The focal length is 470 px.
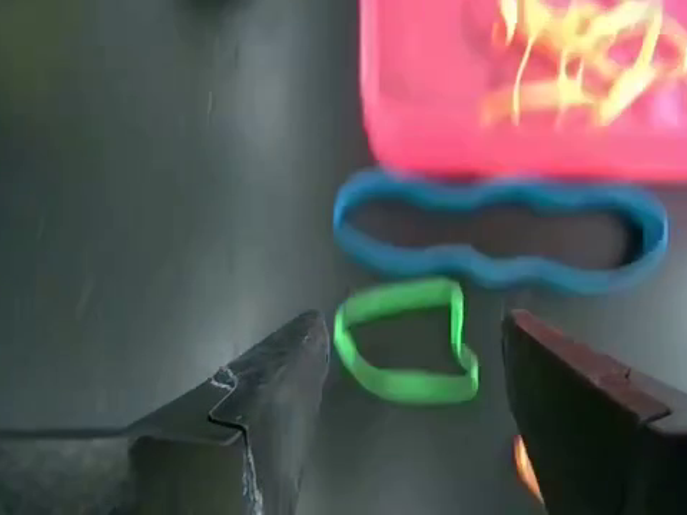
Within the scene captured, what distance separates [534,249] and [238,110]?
16.0 centimetres

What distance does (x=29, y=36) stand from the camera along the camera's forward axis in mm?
244

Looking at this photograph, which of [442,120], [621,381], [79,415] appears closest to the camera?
[621,381]

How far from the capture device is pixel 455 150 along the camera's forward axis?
0.190 meters

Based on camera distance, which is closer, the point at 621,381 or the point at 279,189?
the point at 621,381

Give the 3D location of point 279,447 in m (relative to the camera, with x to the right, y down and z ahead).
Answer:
(-0.010, 0.029, 0.072)

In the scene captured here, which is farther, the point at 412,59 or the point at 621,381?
the point at 412,59

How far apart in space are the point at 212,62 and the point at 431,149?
0.127m

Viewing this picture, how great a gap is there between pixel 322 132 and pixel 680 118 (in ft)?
0.611

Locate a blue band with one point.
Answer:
(503, 239)

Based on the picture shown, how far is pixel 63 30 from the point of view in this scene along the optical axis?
245mm

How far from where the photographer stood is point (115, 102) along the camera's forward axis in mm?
235

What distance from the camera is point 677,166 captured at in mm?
196

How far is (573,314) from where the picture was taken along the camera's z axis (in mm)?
210

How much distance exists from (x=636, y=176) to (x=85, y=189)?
0.862ft

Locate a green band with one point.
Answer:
(408, 341)

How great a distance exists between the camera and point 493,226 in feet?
0.719

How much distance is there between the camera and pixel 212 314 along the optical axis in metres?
0.210

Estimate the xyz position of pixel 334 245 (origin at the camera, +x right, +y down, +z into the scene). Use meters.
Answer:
(-0.004, -0.006, 0.217)
